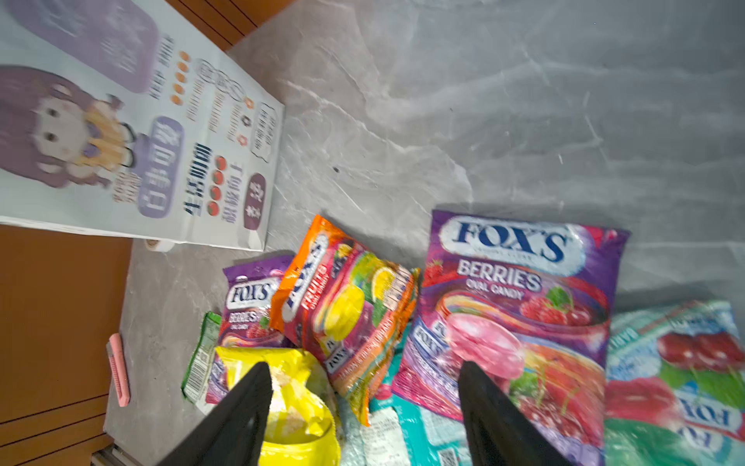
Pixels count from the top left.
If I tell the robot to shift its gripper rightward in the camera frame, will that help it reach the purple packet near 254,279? no
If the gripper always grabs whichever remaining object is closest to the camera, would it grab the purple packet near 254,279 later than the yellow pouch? yes
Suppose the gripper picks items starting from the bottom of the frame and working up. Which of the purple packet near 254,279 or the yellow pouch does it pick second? the purple packet
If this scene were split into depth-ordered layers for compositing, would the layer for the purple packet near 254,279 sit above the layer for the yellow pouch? no
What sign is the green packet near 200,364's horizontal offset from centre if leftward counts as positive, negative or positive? positive
